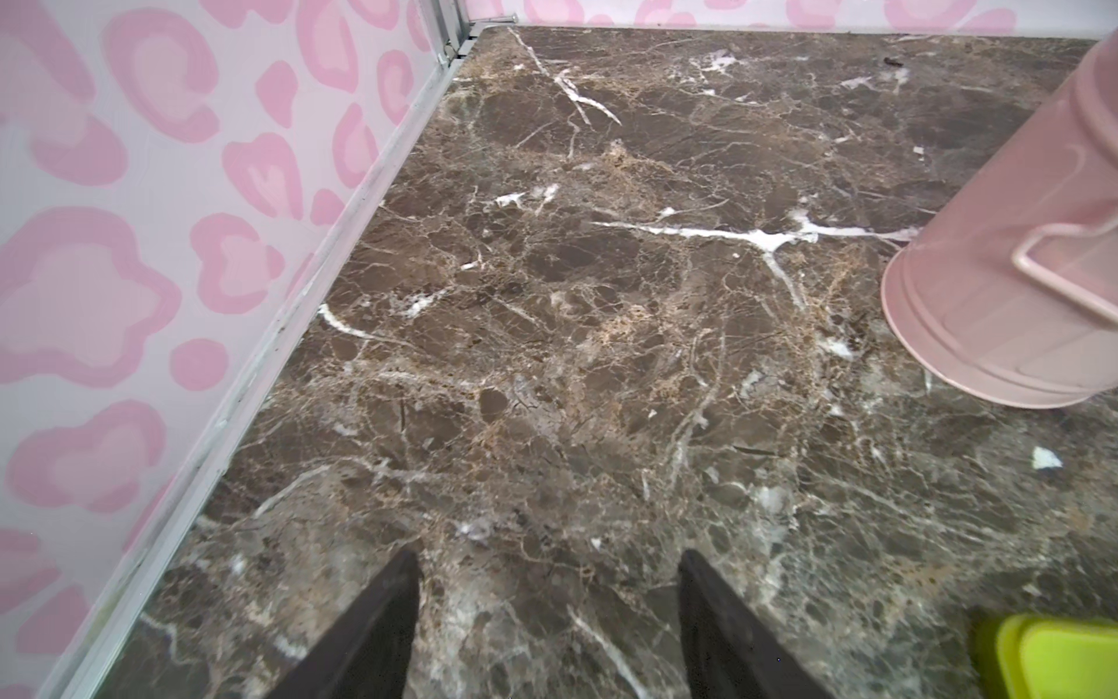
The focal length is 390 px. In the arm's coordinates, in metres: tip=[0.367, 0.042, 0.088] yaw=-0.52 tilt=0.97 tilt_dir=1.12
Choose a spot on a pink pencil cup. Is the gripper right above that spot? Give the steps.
Pink pencil cup: at (999, 289)
Going straight down, the gripper lands at: (567, 572)
Gap right in the image: about 0.164 m
Gap up in the image: about 0.084 m
Image right, in the arm's axes = (cos(yaw), sin(yaw)) = (cos(-0.52), sin(-0.52)) = (0.868, -0.497)
Image up, in the arm's axes = (-sin(yaw), cos(yaw)) = (0.497, 0.868)
Move = gap right * image right + gap up * image up = 0.164 * (0.868, -0.497) + 0.084 * (0.497, 0.868) = (0.184, -0.009) m
Target = tip + move = (0.367, 0.042) + (0.184, -0.009) = (0.551, 0.033) m
Distance to move = sqrt(0.184^2 + (-0.009)^2) = 0.184 m
Lined up (within 0.02 m)? 0.184 >= 0.02, so no
